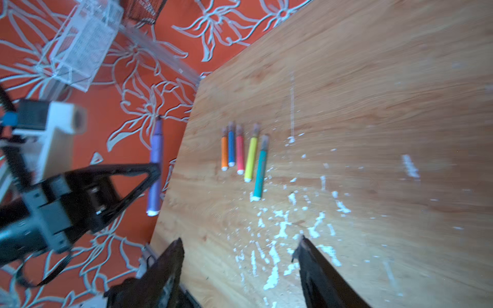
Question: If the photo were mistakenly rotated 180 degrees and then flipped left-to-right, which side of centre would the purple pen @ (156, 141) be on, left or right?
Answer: left

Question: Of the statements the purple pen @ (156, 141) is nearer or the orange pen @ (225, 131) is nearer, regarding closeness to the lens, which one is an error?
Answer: the orange pen is nearer

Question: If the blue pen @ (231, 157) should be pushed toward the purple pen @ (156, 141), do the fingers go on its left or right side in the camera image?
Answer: right

